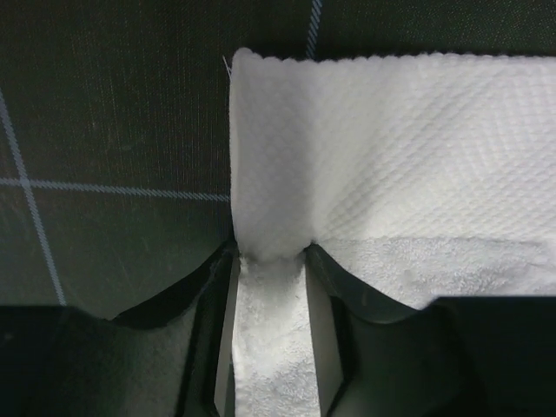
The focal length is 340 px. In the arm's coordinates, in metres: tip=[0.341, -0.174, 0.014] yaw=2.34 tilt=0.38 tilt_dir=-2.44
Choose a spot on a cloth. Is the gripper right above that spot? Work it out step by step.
Cloth: pixel (410, 164)
Going straight down, the gripper lands at: (271, 252)
Gap right in the image ~ 0.052 m
Gap up in the image ~ 0.042 m
Image right, in the arm's axes = (cos(yaw), sin(yaw)) = (cos(2.34), sin(2.34)) = (-0.696, 0.718)
Image up, in the arm's axes = (-sin(yaw), cos(yaw)) = (-0.718, -0.696)
Move = gap right * image right + gap up * image up = 0.052 * (-0.696, 0.718) + 0.042 * (-0.718, -0.696) = (-0.066, 0.008) m
Goal = tip + move = (0.341, -0.174) + (-0.066, 0.008) = (0.275, -0.166) m
Length of the move = sqrt((-0.066)**2 + 0.008**2) = 0.066 m
Lined up (within 0.02 m)? 0.066 >= 0.02, so no
